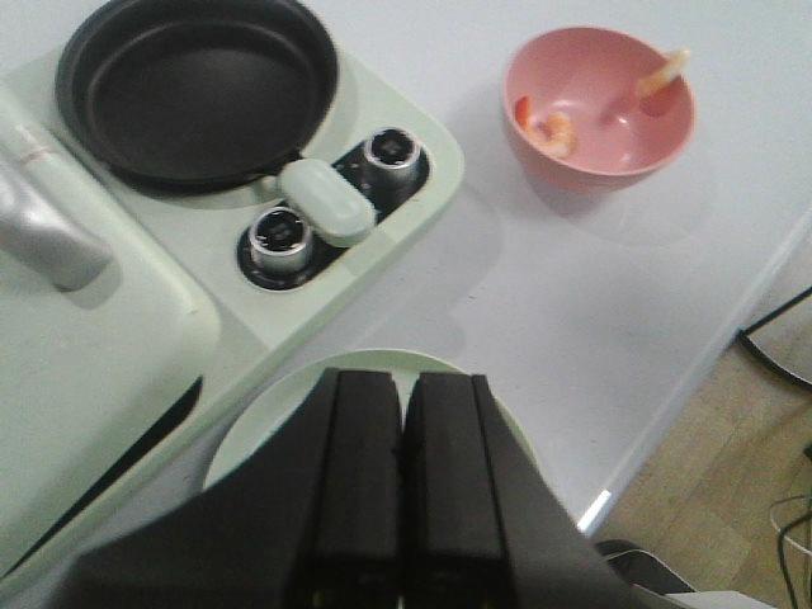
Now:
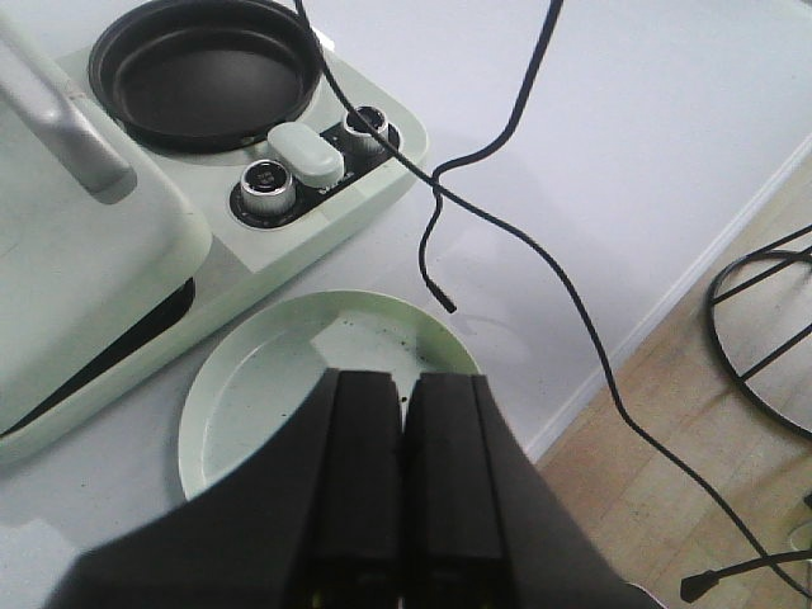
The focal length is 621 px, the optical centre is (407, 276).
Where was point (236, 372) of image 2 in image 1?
hidden
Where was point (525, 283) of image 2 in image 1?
[571, 322]
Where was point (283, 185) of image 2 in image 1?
[301, 240]
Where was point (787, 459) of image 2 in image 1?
[787, 412]
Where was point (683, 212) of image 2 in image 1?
[740, 226]
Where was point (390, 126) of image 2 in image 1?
[420, 149]
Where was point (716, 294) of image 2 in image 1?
hidden
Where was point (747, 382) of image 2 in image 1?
[751, 336]
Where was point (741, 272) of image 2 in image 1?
hidden
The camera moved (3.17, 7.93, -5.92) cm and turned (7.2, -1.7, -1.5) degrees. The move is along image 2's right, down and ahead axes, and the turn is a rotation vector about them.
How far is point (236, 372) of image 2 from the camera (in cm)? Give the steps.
Match in image 1: hidden, so can't triangulate
Depth ≈ 39.7 cm
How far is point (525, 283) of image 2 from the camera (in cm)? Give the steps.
Match in image 1: (571, 322)
Lens distortion: small
Corrected for the turn = (571, 322) rotated by (-7.2, 1.7, 1.5) degrees = (592, 407)
Disparity in y = 407 - 283 = 124 px
Pixels from centre = 407 - 276 = 131 px
Depth = (focal length * move down - pixels from centre * move ahead) / disparity = (621 * 7.93 - 131 * (-5.92)) / 124 = (4924.53 - (-775.52)) / 124 = 5700.05 / 124 = 46.0 cm
